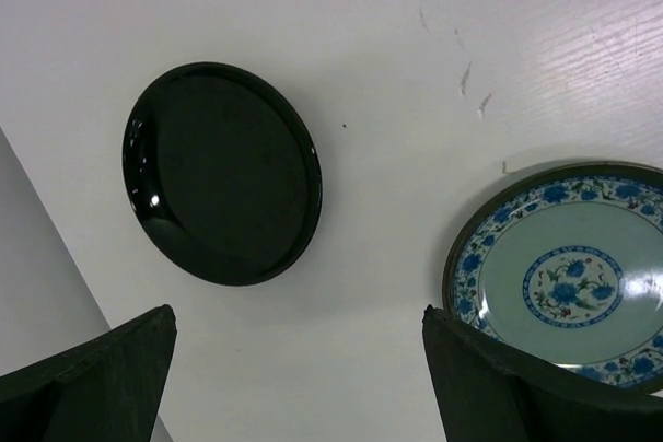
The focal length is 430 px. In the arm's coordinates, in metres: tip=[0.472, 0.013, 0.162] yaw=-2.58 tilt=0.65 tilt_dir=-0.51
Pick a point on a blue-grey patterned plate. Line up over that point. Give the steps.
Blue-grey patterned plate: at (555, 268)
Spot straight below the gripper: (381, 225)
Error right in the picture ≈ 0.105 m
Error up in the picture ≈ -0.019 m
Picture right, in the arm's axes = (cos(yaw), sin(yaw)) = (cos(-2.58), sin(-2.58)) = (-0.846, -0.533)
Picture up, in the arm's axes = (-sin(yaw), cos(yaw)) = (0.533, -0.846)
Move = error right * picture right + error up * picture up = 0.105 * (-0.846, -0.533) + (-0.019) * (0.533, -0.846) = (-0.099, -0.040) m
New position = tip + move = (0.472, 0.013) + (-0.099, -0.040) = (0.373, -0.027) m
Length of the move = sqrt((-0.099)^2 + (-0.040)^2) = 0.107 m
Lined up to begin with (within 0.02 m)? 0.107 >= 0.02, so no
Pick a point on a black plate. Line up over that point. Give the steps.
Black plate: at (223, 183)
Spot straight below the gripper: (381, 225)
Error right in the picture ≈ -0.109 m
Error up in the picture ≈ 0.025 m
Picture right, in the arm's axes = (cos(yaw), sin(yaw)) = (cos(-2.58), sin(-2.58)) = (-0.846, -0.533)
Picture up, in the arm's axes = (-sin(yaw), cos(yaw)) = (0.533, -0.846)
Move = error right * picture right + error up * picture up = -0.109 * (-0.846, -0.533) + 0.025 * (0.533, -0.846) = (0.106, 0.037) m
New position = tip + move = (0.472, 0.013) + (0.106, 0.037) = (0.578, 0.050) m
Length of the move = sqrt(0.106^2 + 0.037^2) = 0.112 m
Lined up to begin with (within 0.02 m)? 0.112 >= 0.02, so no
